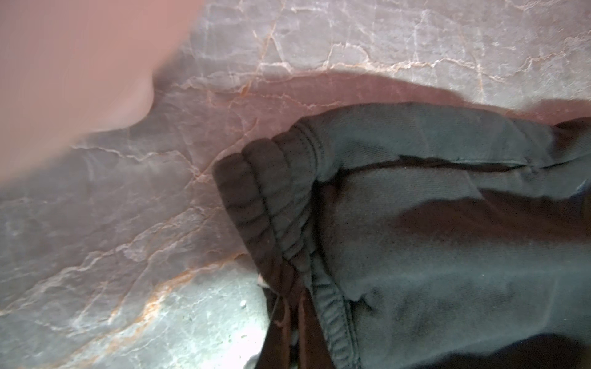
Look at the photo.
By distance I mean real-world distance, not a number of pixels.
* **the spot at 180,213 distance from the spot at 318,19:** 14.2 centimetres
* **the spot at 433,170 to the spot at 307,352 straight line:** 14.9 centimetres
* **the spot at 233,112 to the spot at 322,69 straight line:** 6.4 centimetres
